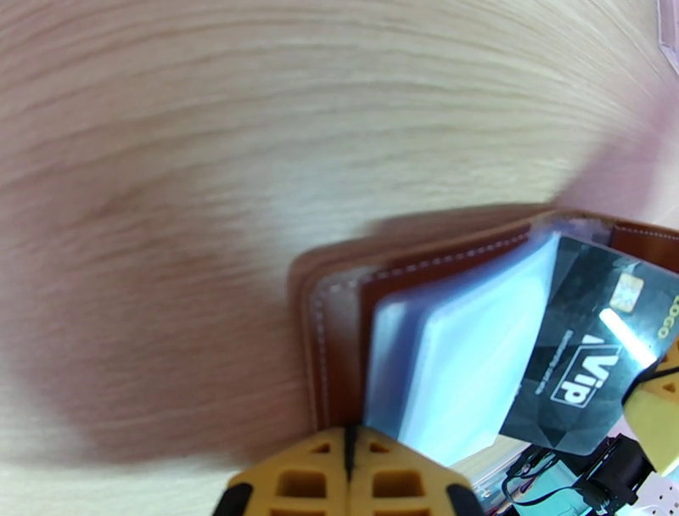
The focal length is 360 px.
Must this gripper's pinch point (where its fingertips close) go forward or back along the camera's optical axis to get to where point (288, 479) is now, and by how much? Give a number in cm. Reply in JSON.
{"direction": "back", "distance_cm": 2.2}

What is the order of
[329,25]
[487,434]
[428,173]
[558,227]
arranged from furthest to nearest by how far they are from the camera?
[487,434] → [558,227] → [428,173] → [329,25]

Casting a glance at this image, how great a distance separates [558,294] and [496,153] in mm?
49

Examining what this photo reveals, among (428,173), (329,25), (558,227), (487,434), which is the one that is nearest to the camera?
(329,25)

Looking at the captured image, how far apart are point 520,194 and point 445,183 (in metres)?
0.027

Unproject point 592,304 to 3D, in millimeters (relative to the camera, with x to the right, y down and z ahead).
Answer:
(73, 11, 84)

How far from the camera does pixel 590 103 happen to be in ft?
0.242

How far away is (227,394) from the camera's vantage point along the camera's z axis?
0.067 m

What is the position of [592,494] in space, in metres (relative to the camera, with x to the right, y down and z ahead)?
(0.291, 0.267, 0.258)

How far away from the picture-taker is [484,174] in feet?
0.224

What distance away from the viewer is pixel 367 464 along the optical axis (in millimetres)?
70

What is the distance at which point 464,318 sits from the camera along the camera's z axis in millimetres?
71

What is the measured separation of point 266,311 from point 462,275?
0.041 m

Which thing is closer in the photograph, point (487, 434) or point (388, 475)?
point (388, 475)

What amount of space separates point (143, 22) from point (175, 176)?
2.2cm

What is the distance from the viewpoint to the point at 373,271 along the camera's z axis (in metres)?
0.064

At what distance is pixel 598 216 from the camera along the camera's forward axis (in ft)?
0.292

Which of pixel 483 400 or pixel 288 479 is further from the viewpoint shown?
pixel 483 400

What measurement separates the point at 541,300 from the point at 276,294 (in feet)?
0.239

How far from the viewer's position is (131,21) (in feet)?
0.097

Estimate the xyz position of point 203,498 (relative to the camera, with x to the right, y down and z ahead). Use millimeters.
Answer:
(-43, 73, 86)

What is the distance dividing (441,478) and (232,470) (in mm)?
57

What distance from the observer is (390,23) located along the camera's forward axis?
4.4 cm

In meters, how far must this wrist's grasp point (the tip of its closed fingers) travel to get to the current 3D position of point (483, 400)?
0.043

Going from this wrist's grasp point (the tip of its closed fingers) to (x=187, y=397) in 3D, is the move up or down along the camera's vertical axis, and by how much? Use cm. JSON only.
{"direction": "up", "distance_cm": 2.2}

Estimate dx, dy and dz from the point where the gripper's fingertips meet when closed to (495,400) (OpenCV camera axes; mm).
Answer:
(48, -4, 14)

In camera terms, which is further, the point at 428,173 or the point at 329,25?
the point at 428,173
